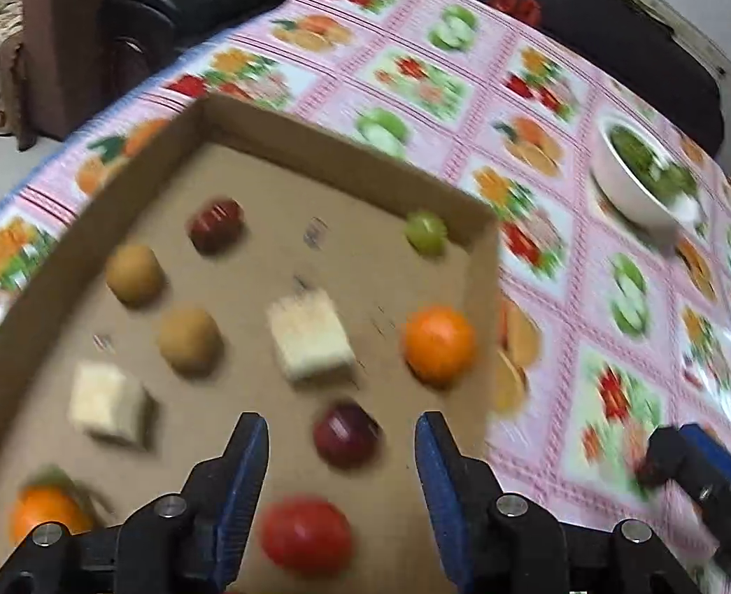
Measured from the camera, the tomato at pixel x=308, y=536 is 5.4 inches away.
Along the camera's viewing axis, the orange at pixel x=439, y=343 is 7.9 inches out.
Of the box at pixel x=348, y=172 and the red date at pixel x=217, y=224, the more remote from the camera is the box.
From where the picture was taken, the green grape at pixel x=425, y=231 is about 10.2 inches away.
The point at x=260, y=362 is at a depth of 7.7 inches.
